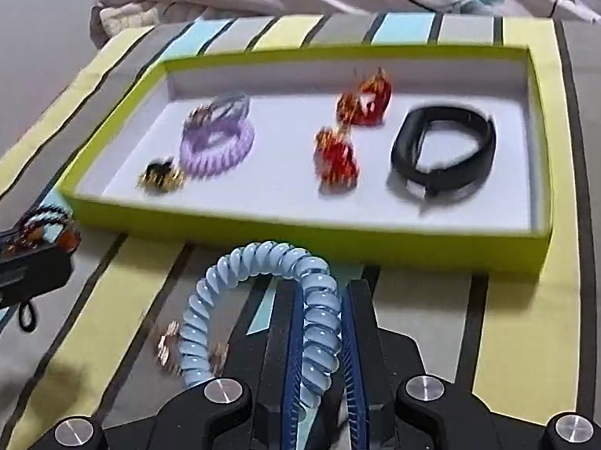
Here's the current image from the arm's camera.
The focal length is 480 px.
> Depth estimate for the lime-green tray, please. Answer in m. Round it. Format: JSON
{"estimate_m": 0.19}
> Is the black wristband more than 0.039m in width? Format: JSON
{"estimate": true}
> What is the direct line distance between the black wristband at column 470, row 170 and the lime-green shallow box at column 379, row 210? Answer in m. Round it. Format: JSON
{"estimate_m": 0.05}
